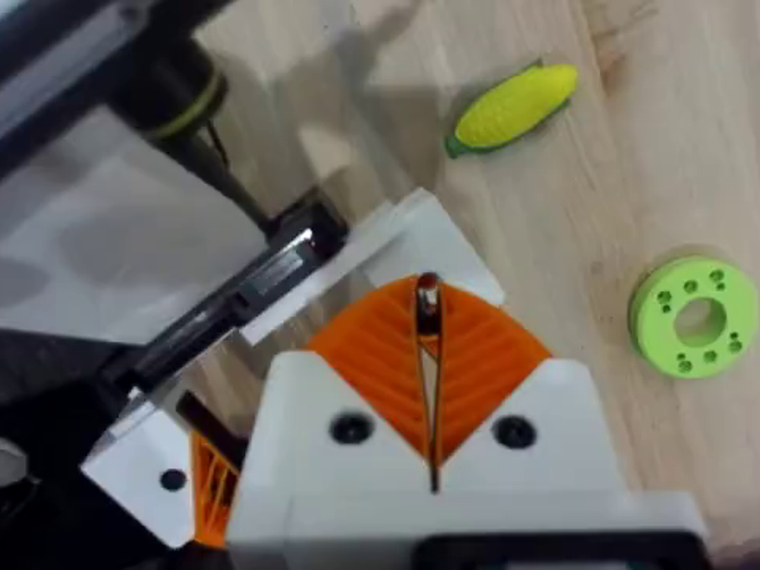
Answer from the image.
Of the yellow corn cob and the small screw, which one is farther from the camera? yellow corn cob
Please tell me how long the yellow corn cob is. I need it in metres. 0.095
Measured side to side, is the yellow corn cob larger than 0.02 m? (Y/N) Y.
